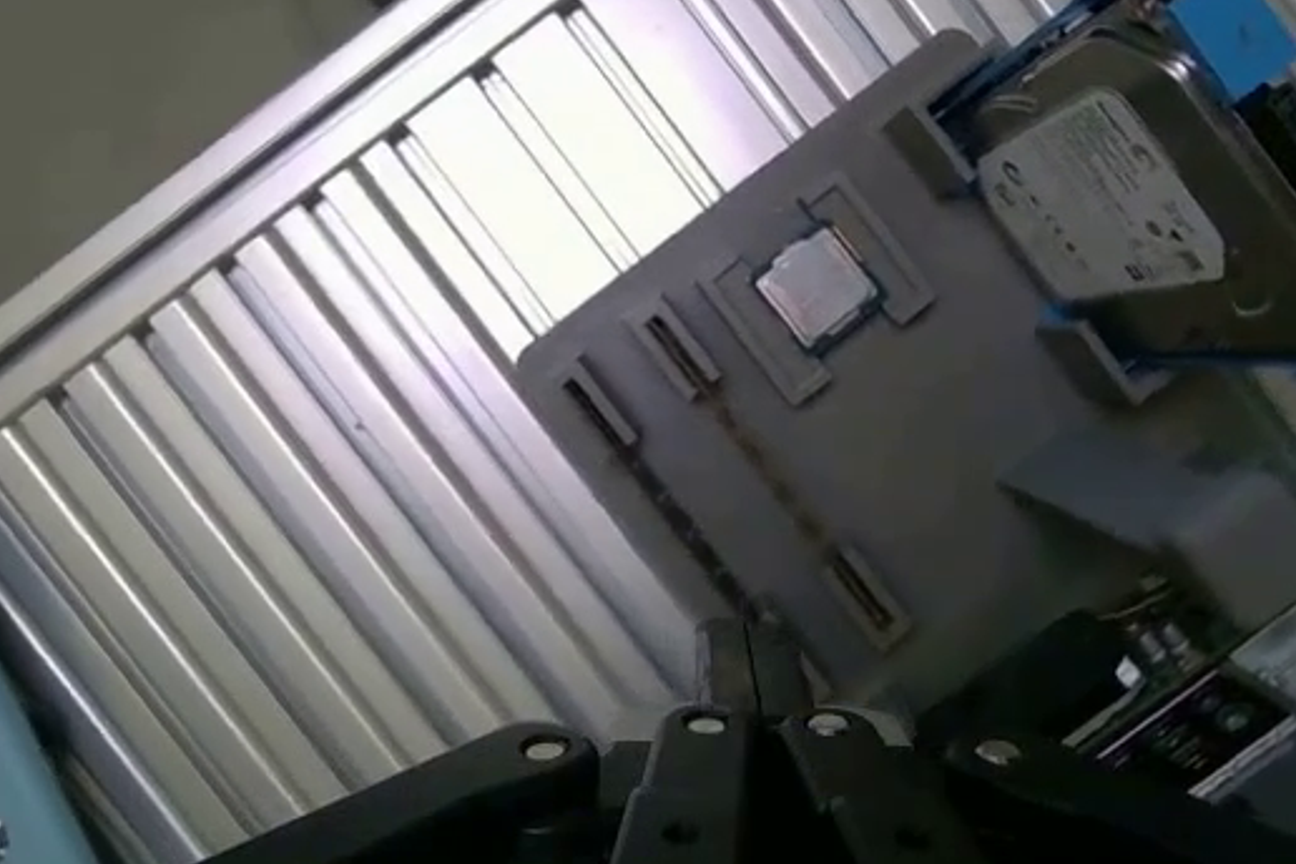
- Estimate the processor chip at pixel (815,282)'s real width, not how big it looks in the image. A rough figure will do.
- 3 centimetres.
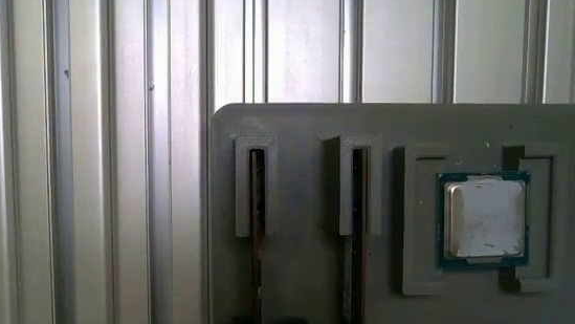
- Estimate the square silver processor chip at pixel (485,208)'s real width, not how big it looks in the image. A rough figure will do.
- 3 centimetres.
